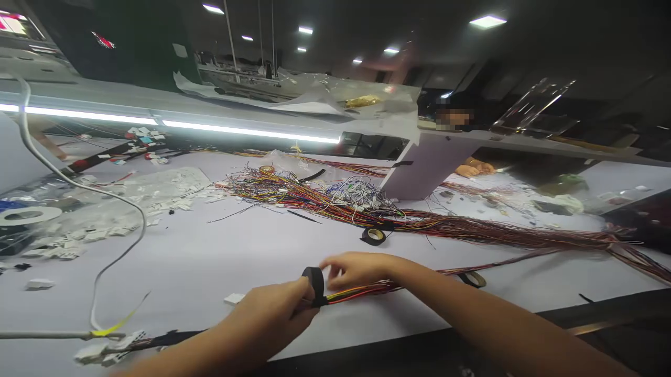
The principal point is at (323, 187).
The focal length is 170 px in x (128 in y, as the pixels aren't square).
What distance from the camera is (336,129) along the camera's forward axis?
0.934 feet

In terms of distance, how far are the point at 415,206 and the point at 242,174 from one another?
68.4cm

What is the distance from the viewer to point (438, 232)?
524 mm

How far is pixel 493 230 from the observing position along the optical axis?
0.575m

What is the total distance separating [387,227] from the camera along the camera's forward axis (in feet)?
1.632

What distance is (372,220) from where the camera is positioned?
516mm

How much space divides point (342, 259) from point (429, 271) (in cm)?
13.3

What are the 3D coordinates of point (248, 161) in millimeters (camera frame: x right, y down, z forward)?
(-329, -148, 724)

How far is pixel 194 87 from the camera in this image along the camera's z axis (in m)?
0.273

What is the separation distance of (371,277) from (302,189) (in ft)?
1.289

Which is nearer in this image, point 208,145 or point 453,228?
point 453,228

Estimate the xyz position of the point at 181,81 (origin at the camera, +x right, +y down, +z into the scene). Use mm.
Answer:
(-231, -229, 269)

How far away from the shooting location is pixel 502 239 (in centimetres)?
54.1

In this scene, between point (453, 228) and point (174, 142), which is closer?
point (453, 228)

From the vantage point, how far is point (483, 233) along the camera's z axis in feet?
1.813

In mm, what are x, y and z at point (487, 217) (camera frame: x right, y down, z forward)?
(655, 164, 664)

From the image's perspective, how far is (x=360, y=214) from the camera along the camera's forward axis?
0.526 m

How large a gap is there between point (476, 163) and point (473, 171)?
162 mm

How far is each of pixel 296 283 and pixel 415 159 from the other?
549mm

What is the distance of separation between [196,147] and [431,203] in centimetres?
107.1
